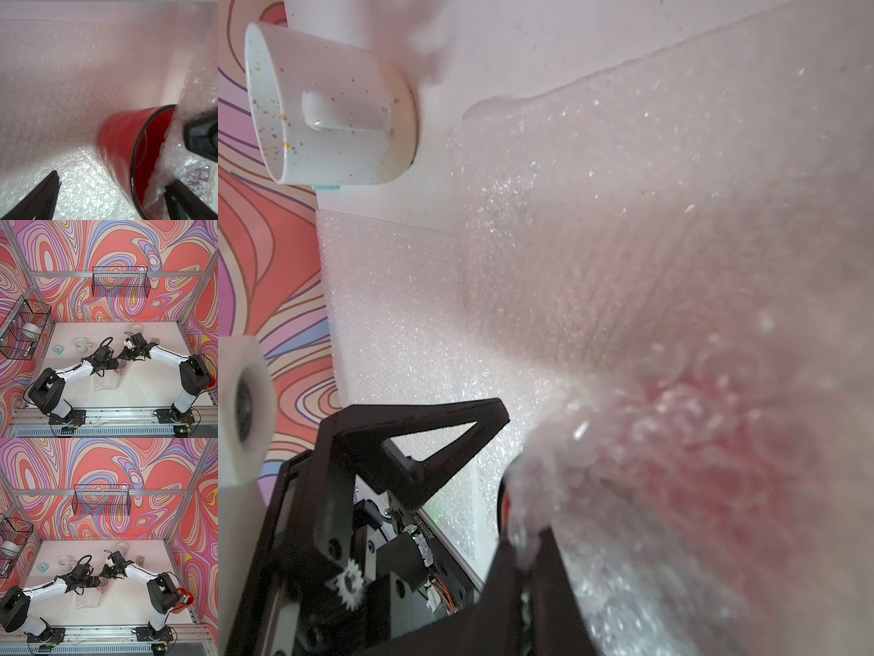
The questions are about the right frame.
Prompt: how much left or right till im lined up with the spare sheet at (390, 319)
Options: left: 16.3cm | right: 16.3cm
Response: left: 16.3cm

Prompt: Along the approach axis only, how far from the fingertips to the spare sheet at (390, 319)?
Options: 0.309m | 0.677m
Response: 0.309m

